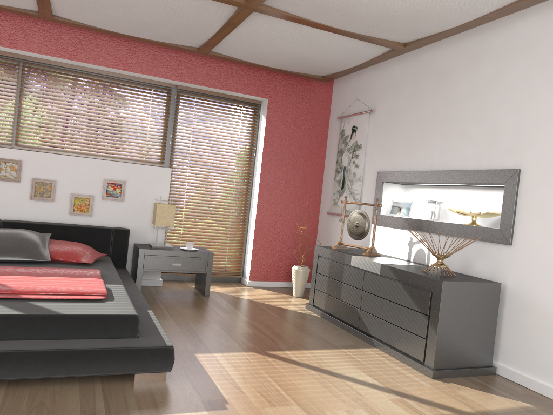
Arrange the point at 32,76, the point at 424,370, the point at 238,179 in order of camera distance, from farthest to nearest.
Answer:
the point at 238,179 > the point at 32,76 > the point at 424,370

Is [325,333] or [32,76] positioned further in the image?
[32,76]

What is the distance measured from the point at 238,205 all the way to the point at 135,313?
2.97 m

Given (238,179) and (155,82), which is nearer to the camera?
(155,82)

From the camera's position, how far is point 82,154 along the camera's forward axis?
480cm

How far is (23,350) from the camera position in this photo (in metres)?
2.21

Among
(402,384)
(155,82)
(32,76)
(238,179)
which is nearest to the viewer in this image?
(402,384)

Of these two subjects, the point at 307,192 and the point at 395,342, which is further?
the point at 307,192

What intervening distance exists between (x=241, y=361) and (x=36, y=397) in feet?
3.79

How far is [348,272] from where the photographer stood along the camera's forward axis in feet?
13.0

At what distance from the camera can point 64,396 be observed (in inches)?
86.5

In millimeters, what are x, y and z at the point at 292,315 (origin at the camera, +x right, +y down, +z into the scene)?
(140, 949, 4220)

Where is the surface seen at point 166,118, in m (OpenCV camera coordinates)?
(-1.18, -0.95, 5.12)

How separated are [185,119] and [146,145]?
495 millimetres

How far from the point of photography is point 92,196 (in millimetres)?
4565

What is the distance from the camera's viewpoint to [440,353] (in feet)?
9.83

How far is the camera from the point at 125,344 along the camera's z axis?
243cm

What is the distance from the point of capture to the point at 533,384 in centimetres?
294

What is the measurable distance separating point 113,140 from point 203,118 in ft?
3.21

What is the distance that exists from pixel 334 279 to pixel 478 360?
137 cm

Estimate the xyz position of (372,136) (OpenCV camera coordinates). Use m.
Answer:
(0.97, -0.71, 4.80)

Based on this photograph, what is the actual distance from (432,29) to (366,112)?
4.70 ft

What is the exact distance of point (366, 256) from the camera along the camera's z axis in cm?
394
